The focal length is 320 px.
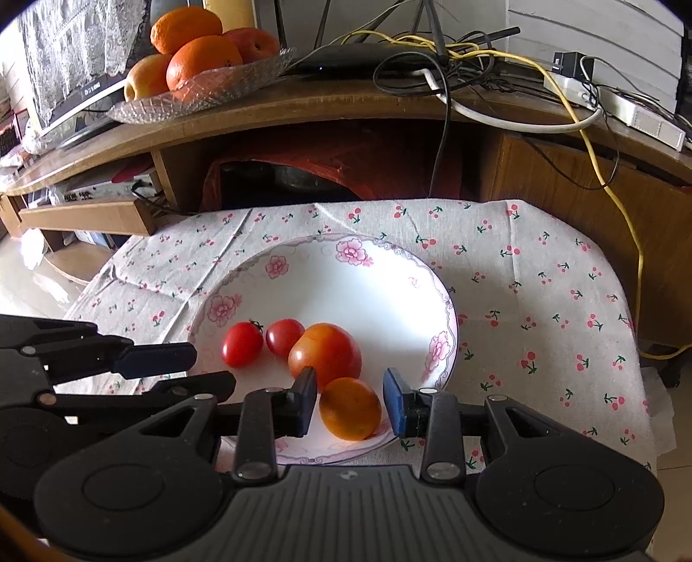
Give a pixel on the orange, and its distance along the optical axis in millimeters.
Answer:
(350,409), 156 millimeters

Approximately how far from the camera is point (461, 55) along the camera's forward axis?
0.293 metres

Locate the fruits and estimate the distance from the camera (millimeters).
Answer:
[325, 350], 179 millimeters

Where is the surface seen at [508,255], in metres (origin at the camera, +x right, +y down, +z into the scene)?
(0.144, -0.041, 0.263)

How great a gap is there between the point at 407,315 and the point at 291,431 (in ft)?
0.484

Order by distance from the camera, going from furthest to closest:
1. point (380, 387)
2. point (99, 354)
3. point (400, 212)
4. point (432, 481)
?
point (400, 212)
point (380, 387)
point (99, 354)
point (432, 481)

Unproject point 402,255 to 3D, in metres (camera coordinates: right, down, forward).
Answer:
(0.040, -0.034, 0.240)

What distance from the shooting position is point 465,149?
1.428 feet

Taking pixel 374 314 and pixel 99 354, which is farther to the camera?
pixel 374 314

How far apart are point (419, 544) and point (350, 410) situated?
0.391 feet

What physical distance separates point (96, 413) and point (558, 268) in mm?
330

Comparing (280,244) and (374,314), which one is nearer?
(374,314)

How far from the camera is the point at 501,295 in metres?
0.243

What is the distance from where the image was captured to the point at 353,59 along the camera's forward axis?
0.310 meters

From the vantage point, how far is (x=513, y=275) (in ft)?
0.832

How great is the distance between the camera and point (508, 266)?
0.258 m

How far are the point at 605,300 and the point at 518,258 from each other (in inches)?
3.61

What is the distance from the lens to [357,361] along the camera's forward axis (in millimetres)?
184

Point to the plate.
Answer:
(381, 281)

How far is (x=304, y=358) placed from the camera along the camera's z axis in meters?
0.182
